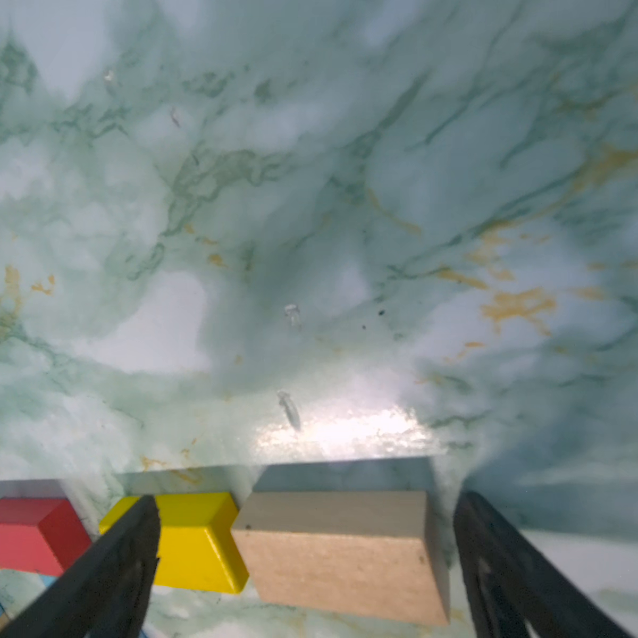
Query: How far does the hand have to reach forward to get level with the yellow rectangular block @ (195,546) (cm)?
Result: 1
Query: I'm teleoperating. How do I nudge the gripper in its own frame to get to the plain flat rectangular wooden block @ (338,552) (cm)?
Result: right 1, then down 1, then back 0
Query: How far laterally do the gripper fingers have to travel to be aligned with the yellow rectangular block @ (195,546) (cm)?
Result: left 4
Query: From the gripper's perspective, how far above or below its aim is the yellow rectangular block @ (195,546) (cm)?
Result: down 3
